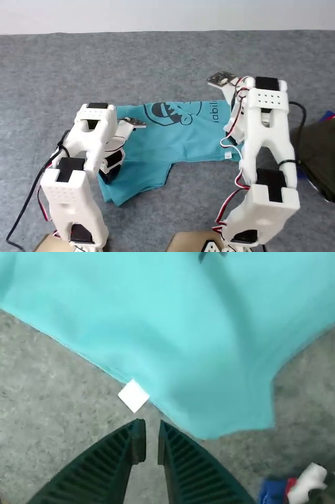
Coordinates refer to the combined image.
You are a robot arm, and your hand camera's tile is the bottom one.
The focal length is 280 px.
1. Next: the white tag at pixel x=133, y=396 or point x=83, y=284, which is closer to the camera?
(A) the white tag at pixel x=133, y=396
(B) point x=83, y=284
B
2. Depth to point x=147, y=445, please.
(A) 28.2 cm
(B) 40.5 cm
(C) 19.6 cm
C
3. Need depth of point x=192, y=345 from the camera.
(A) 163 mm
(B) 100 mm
A
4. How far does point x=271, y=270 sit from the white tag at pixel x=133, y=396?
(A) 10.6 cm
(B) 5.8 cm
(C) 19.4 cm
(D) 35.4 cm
A
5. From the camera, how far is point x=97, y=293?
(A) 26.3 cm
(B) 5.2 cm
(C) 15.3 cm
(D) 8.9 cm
C
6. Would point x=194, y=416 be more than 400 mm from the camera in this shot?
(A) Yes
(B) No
B
